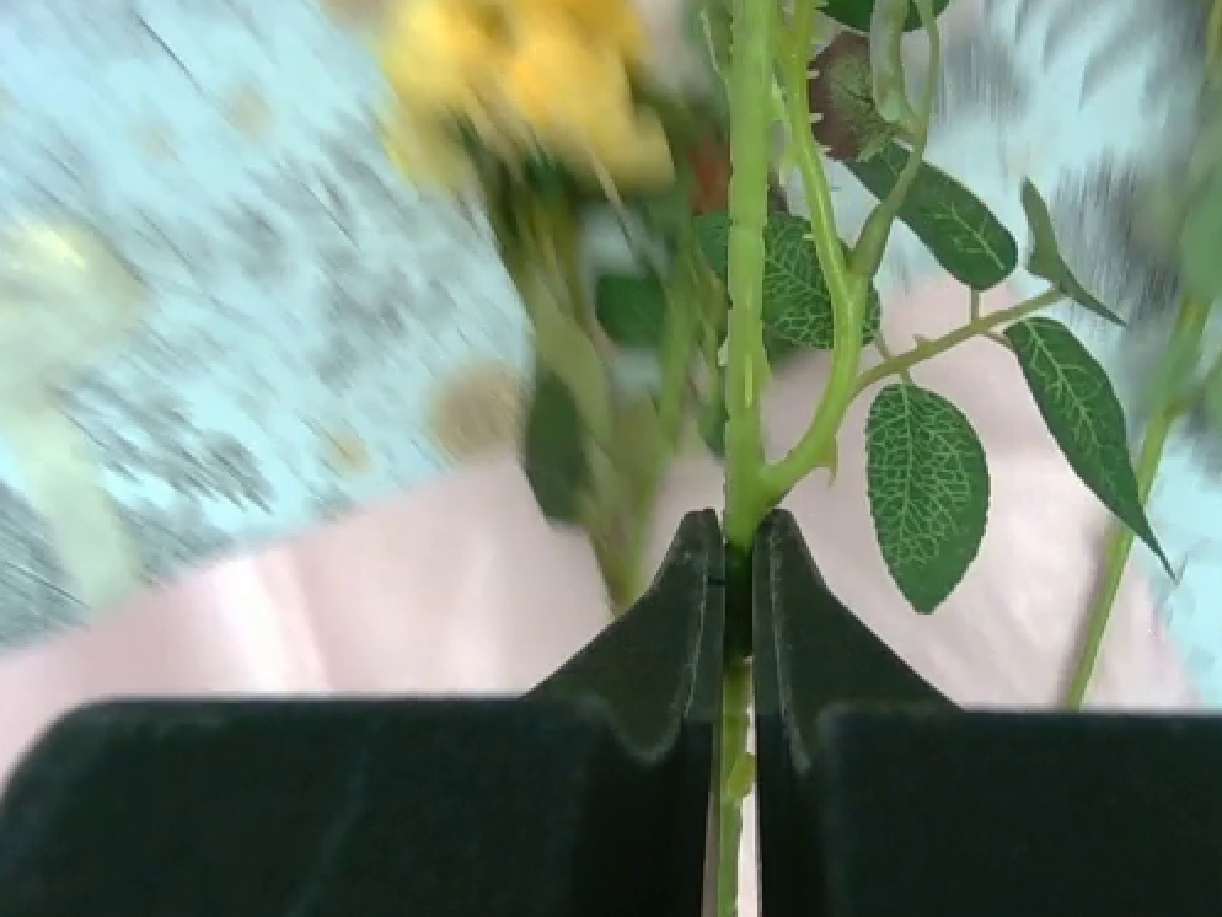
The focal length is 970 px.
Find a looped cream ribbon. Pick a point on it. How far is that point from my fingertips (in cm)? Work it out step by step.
Where the fingertips would meet: at (744, 533), depth ≈ 14.9 cm
Looped cream ribbon: at (55, 298), depth ≈ 36.4 cm
Forward = object depth − fingertip depth = 36.4 − 14.9 = 21.5 cm
Right of the fingertips ≈ -26.5 cm
Down from the fingertips ≈ -6.1 cm
Distance = √(forward² + right² + down²) = √(21.5² + (-26.5)² + (-6.1)²) = 34.7 cm
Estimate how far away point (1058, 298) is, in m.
0.327
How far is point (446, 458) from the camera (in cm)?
34.3
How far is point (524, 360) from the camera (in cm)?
34.6
